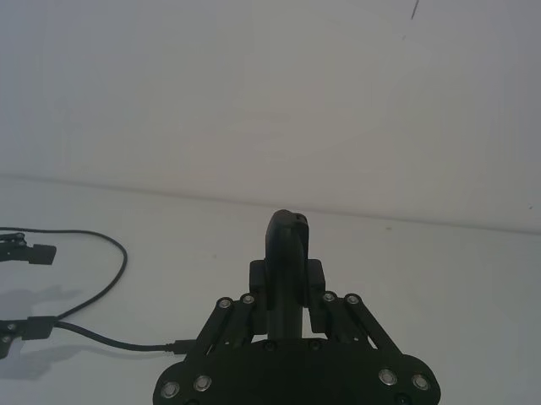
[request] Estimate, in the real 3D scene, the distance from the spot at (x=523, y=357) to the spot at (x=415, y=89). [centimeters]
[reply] 35.7
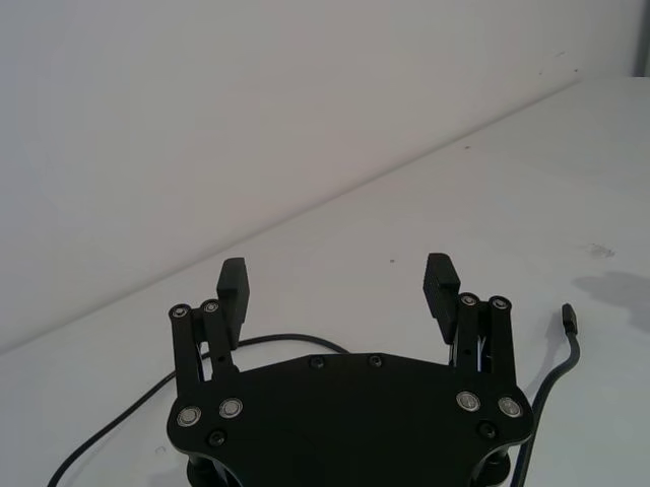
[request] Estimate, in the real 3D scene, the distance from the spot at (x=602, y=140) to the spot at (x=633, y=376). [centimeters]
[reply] 40.7
